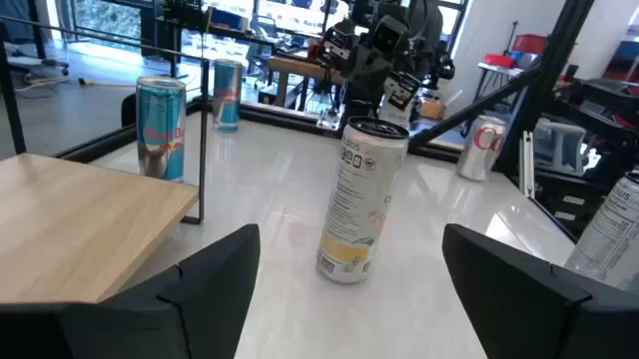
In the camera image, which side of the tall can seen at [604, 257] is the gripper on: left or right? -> Left.
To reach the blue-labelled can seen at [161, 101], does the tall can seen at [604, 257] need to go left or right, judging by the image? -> Left.
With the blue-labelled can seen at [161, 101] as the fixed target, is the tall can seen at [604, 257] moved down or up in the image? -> Up.
